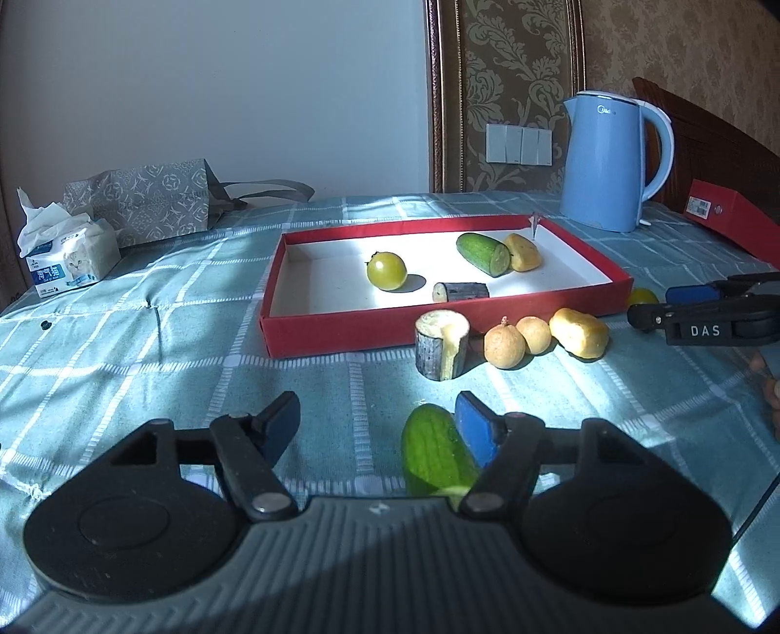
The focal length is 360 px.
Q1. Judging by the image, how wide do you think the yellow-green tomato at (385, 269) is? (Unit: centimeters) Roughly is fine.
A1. 3 cm

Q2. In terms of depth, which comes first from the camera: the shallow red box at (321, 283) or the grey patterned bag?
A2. the shallow red box

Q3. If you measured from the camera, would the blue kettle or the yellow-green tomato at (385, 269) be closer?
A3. the yellow-green tomato

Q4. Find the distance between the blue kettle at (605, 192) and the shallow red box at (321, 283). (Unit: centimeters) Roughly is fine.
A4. 48 cm

